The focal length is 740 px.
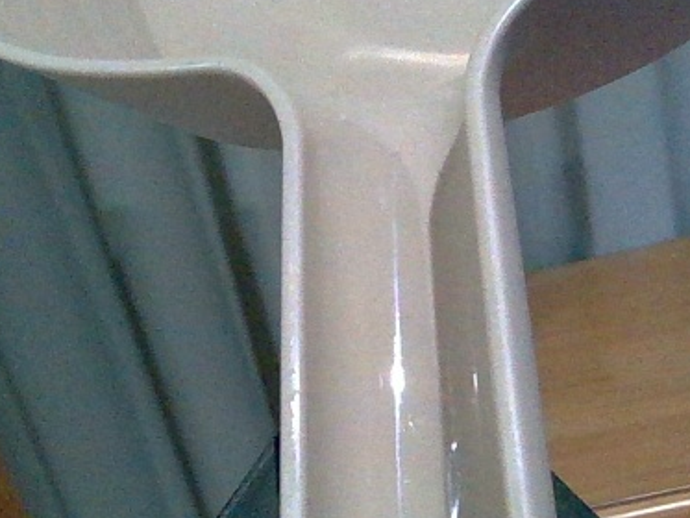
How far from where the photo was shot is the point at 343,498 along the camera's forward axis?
8.2cm

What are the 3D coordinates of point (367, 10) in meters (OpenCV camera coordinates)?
(0.005, -0.062, 0.188)

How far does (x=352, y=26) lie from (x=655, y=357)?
0.515m

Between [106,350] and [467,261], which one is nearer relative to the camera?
[467,261]

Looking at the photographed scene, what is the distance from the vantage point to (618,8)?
101 mm

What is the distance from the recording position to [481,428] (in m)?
0.078

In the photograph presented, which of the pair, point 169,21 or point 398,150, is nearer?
point 398,150

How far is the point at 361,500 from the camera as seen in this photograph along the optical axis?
8.3 cm

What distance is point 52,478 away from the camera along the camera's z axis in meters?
0.825

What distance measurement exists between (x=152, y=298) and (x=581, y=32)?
2.400 feet

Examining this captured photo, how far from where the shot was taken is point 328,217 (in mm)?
99

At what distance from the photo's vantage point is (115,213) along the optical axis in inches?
30.19

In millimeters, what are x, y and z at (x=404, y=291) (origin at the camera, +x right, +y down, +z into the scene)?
(8, 4, 101)

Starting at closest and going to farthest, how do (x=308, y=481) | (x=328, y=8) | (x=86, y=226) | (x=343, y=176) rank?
(x=308, y=481) < (x=343, y=176) < (x=328, y=8) < (x=86, y=226)

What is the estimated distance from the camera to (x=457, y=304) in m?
0.090

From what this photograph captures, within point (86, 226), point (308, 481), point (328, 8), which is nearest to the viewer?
point (308, 481)

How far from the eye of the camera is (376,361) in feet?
0.311

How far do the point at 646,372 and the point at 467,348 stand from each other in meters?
0.565

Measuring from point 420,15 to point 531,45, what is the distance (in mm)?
87

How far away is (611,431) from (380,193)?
0.482 m

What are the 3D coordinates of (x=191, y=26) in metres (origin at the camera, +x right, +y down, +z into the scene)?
(-0.042, -0.063, 0.205)

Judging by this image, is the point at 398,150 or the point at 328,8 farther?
the point at 328,8

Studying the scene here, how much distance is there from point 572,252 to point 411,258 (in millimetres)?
775
